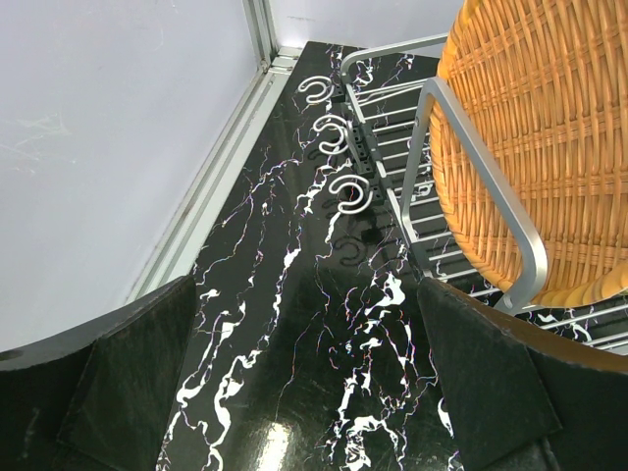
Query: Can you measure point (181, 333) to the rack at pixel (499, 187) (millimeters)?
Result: 162 mm
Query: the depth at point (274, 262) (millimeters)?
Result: 456 mm
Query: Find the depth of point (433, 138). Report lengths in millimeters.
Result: 278 mm
